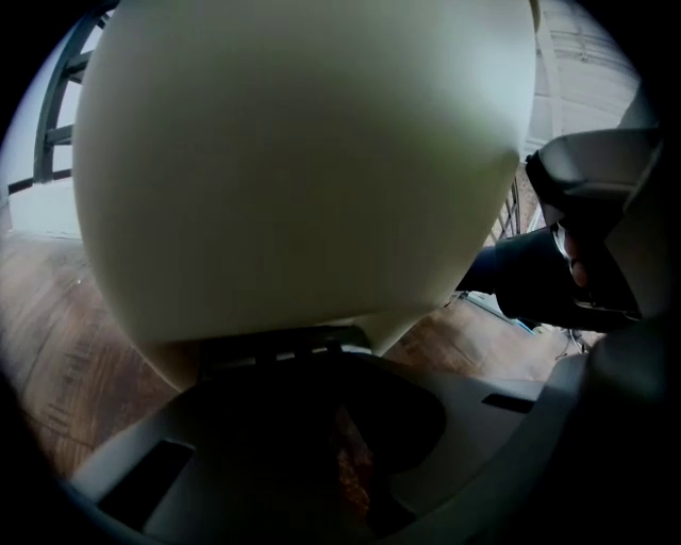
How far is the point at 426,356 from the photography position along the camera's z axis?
199mm

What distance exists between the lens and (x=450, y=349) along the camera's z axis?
0.229m

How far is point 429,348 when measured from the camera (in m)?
0.215

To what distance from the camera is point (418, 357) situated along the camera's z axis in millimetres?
193

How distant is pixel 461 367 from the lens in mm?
193

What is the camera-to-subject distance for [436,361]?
0.638 ft
